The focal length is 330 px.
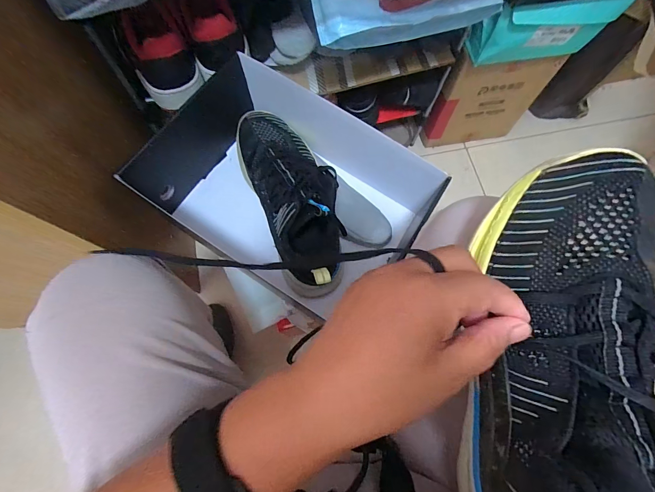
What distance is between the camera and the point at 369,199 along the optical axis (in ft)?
1.702

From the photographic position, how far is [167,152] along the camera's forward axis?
474 millimetres

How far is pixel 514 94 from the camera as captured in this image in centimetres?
70.2

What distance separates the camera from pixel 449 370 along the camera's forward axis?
0.521 feet

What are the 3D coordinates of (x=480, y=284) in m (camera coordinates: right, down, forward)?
(0.079, 0.020, 0.169)

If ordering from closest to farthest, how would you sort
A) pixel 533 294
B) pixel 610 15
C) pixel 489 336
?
1. pixel 489 336
2. pixel 533 294
3. pixel 610 15

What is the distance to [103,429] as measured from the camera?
23.6 centimetres

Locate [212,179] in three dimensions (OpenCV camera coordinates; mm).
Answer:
(-185, -108, 532)

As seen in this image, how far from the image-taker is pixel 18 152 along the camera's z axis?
0.323m

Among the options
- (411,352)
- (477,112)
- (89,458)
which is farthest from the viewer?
(477,112)

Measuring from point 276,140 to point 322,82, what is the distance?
0.174 m

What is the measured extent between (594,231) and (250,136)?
0.422 m

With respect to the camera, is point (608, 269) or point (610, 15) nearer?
point (608, 269)

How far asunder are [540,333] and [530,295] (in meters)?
0.022

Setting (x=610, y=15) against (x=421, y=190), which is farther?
(x=610, y=15)

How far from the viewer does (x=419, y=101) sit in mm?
700

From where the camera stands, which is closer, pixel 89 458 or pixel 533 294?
pixel 533 294

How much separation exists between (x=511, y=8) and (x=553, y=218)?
45.6 cm

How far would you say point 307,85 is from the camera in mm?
566

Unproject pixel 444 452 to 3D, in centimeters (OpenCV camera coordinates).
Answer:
(10.2, 18.0, 28.8)

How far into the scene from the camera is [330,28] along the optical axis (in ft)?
1.332

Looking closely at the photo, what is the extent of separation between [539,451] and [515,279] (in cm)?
9.2

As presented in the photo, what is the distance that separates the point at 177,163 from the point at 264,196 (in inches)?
6.16
